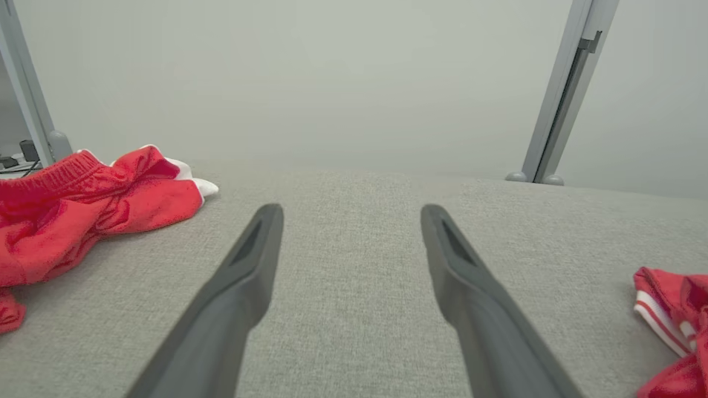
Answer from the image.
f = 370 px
viewer distance to pixel x=390, y=46 - 60 cm.
viewer distance to pixel x=284, y=144 - 73 cm.
viewer distance to pixel x=674, y=375 - 18 cm.
viewer distance to pixel x=549, y=84 - 60 cm.
